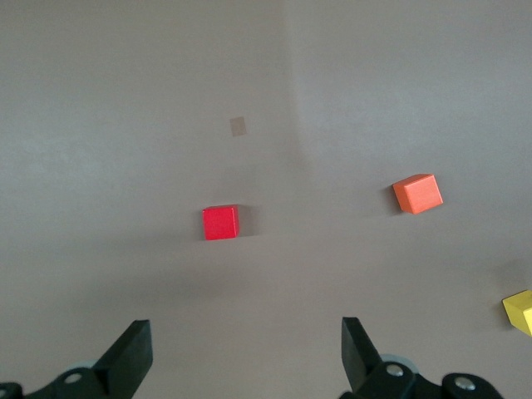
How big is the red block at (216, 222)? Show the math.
Physical size ≈ 5.3 cm
Endpoints: (204, 224), (238, 220)
Apparent size = √((238 − 204)² + (224 − 220)²) = 34 px
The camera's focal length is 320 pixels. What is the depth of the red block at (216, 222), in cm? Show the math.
Depth = focal length × physical size / apparent size = 320 × 5.3 / 34 = 49.9 cm
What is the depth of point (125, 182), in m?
0.535
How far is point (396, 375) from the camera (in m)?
0.101
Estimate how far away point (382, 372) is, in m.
0.103
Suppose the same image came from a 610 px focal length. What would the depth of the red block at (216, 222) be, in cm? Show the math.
Depth = focal length × physical size / apparent size = 610 × 5.3 / 34 = 95.1 cm
